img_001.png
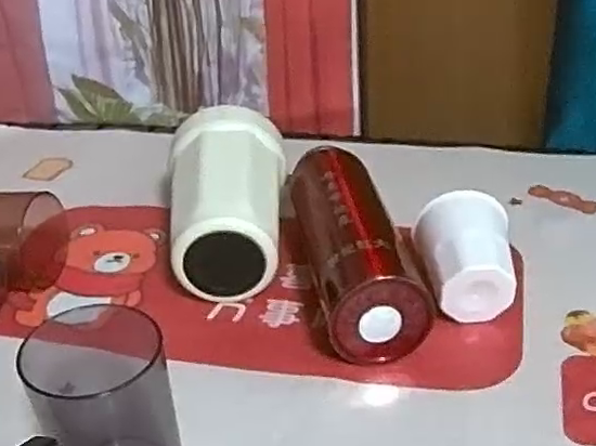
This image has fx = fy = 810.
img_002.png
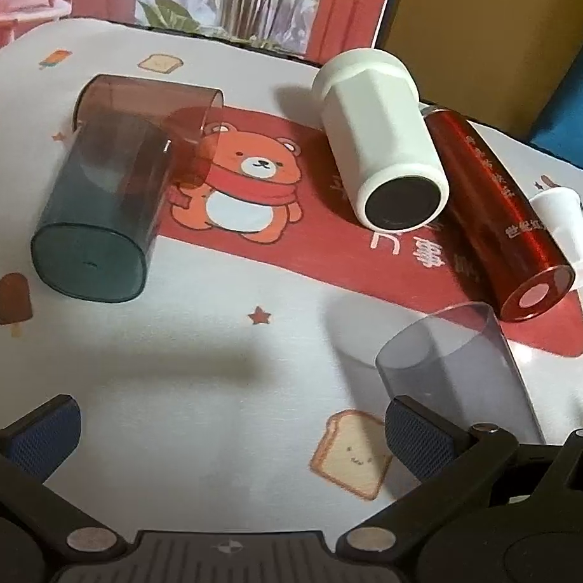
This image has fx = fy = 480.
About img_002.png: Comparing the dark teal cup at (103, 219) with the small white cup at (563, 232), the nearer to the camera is the dark teal cup.
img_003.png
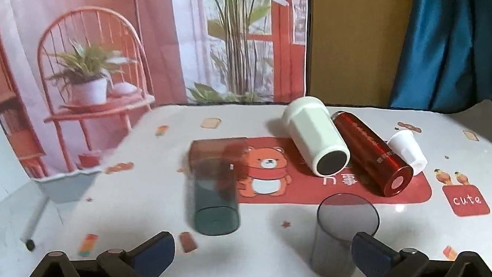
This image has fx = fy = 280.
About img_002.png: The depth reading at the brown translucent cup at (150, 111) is 11.1 inches.
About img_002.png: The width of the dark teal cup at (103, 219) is 2.3 inches.
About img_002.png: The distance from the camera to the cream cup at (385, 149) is 11.4 inches.
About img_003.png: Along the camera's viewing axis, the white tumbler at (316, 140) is 17.1 inches out.
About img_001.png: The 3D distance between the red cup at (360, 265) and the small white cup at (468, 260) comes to 2.7 inches.
